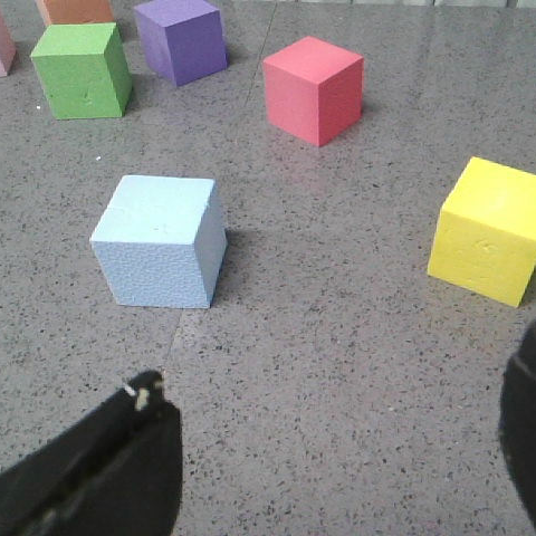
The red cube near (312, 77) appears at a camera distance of 44 centimetres.
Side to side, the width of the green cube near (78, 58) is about 8 centimetres.
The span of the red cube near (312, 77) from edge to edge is 8 centimetres.
